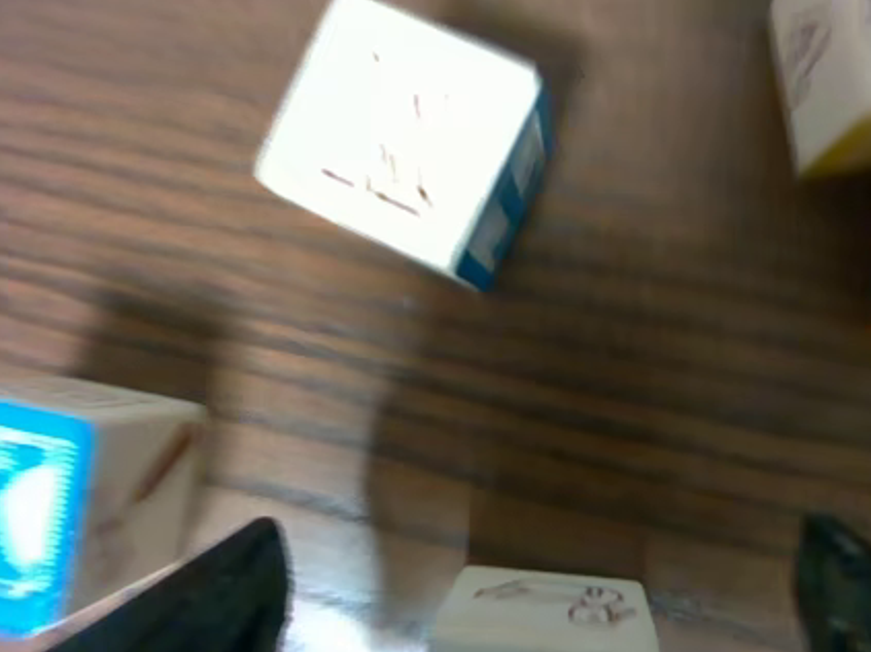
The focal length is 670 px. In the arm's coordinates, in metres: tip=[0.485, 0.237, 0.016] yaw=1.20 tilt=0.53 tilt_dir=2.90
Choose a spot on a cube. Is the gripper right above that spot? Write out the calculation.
Cube: pixel (542, 640)
Spot straight below the gripper: (535, 552)
Gap right in the picture ≈ 0.003 m
Gap up in the picture ≈ -0.007 m
Picture right, in the arm's axes = (cos(yaw), sin(yaw)) = (cos(1.20), sin(1.20)) = (0.362, 0.932)
Picture up, in the arm's axes = (-sin(yaw), cos(yaw)) = (-0.932, 0.362)
Move = gap right · picture right + gap up · picture up = 0.003 · (0.362, 0.932) + (-0.007) · (-0.932, 0.362) = (0.008, 0.000) m
Goal = tip + move = (0.485, 0.237) + (0.008, 0.000) = (0.493, 0.237) m
Distance to move = √(0.008² + 0.000²) = 0.008 m
Lined up (within 0.02 m)? 0.008 < 0.02, so yes
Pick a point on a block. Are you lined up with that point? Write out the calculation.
Block: pixel (408, 145)
Spot straight below the gripper: (535, 552)
Gap right in the picture ≈ -0.015 m
Gap up in the picture ≈ 0.058 m
Picture right, in the arm's axes = (cos(yaw), sin(yaw)) = (cos(1.20), sin(1.20)) = (0.362, 0.932)
Picture up, in the arm's axes = (-sin(yaw), cos(yaw)) = (-0.932, 0.362)
Move = gap right · picture right + gap up · picture up = -0.015 · (0.362, 0.932) + 0.058 · (-0.932, 0.362) = (-0.059, 0.007) m
Goal = tip + move = (0.485, 0.237) + (-0.059, 0.007) = (0.426, 0.244) m
Distance to move = √((-0.059)² + 0.007²) = 0.059 m
Lined up (within 0.02 m)? 0.059 ≥ 0.02, so no
